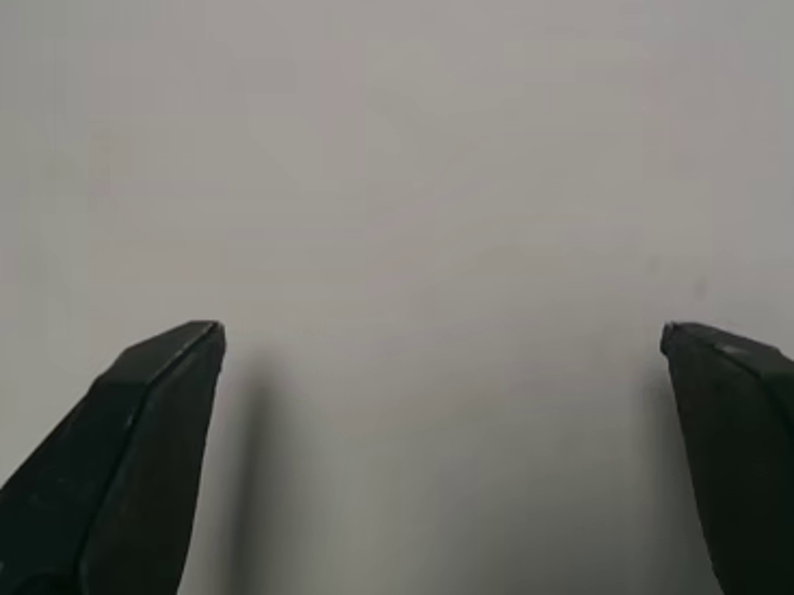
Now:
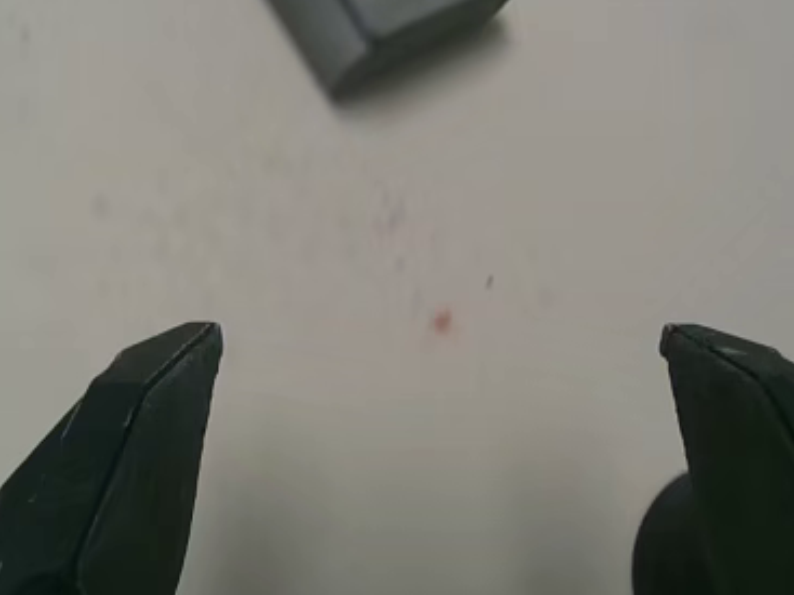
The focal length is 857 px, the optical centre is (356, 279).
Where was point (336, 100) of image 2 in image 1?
out of view
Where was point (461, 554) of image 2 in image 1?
out of view
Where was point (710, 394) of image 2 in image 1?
on the gripper
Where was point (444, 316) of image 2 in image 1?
out of view
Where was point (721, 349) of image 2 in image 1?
on the gripper
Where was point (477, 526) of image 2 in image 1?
out of view
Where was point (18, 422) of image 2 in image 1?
hidden
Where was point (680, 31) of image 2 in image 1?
out of view
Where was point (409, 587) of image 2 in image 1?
out of view
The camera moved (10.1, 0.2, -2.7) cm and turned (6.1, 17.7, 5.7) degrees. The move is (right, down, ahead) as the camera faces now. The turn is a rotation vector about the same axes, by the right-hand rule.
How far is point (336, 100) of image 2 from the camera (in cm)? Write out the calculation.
Same point in image 1: out of view, so can't triangulate
Estimated depth ≈ 22.1 cm
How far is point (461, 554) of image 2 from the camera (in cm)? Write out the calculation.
Same point in image 1: out of view, so can't triangulate
Estimated depth ≈ 20.4 cm
